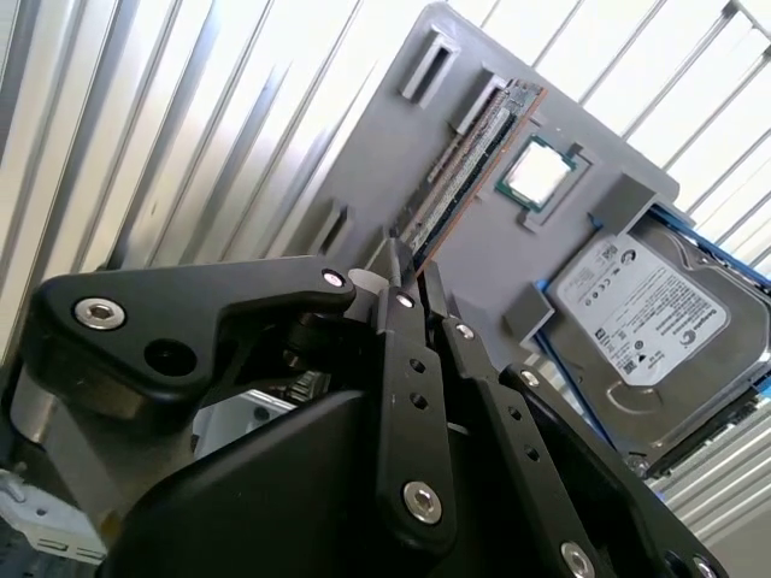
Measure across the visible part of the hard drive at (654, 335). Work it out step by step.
Real size ≈ 9.9 cm
Edges: (580, 390), (739, 275)
Size in pixels = √((739 - 580)² + (390 - 275)²) = 196 px
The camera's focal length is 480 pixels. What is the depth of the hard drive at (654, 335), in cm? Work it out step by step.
Distance = focal length × real size / size in pixels = 480 × 9.9 / 196 = 24.2 cm
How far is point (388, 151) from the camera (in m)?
0.287
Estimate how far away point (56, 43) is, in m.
0.254
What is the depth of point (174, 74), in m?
0.264
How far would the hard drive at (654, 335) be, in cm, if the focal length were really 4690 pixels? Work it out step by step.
Distance = focal length × real size / size in pixels = 4690 × 9.9 / 196 = 236.9 cm
